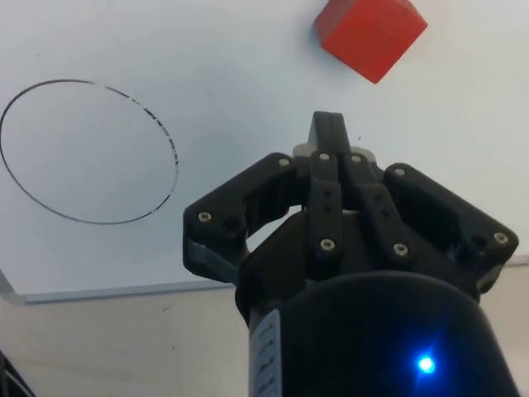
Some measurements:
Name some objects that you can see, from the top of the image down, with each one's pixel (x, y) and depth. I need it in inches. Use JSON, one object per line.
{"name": "red cube", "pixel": [369, 36], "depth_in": 12.5}
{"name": "whiteboard", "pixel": [121, 115], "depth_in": 16.3}

